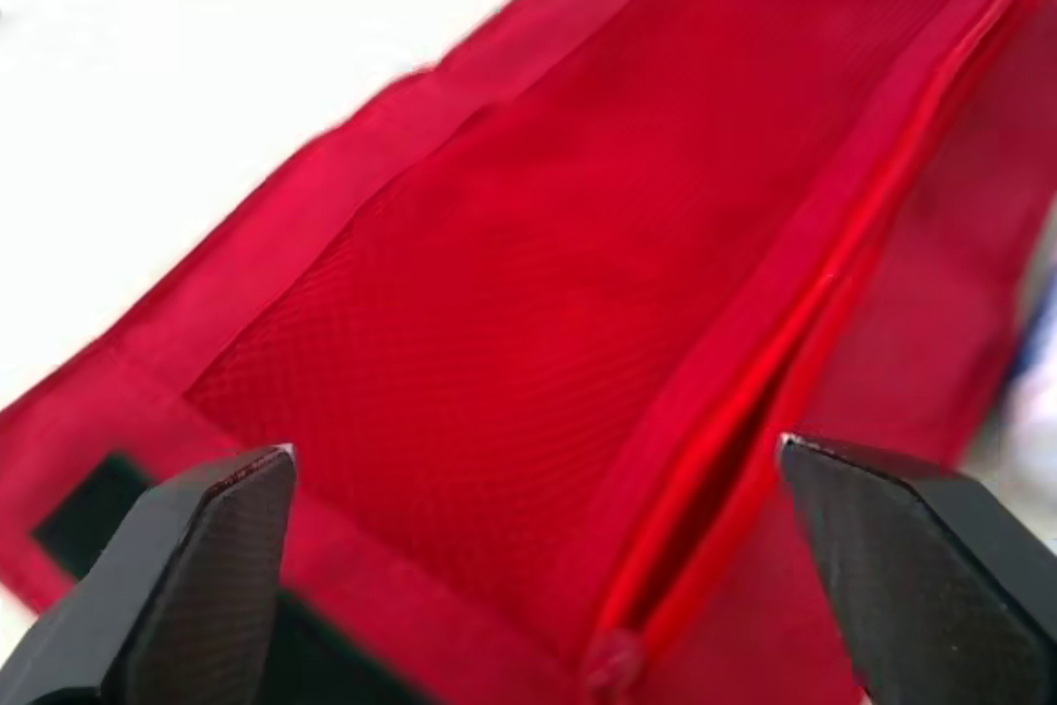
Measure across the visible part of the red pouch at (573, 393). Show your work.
True span ≈ 22.2 cm
Opposite edges: (28, 393), (991, 393)
Span in the image = 991 - 28 = 963 px
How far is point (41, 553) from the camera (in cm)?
14.4
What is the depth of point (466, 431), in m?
0.156
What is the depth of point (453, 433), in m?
0.156
